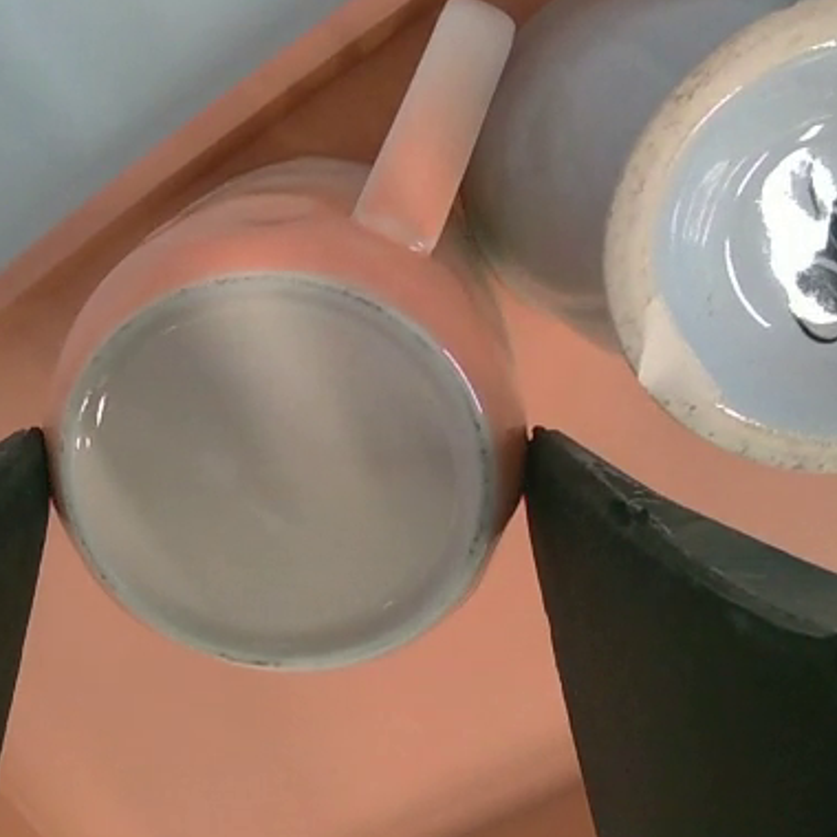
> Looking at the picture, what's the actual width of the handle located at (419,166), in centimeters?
1.4 cm
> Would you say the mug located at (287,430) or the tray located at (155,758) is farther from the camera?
The tray
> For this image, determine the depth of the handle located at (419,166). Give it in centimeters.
14.0 cm
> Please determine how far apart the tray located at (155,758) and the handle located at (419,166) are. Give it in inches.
8.6 in
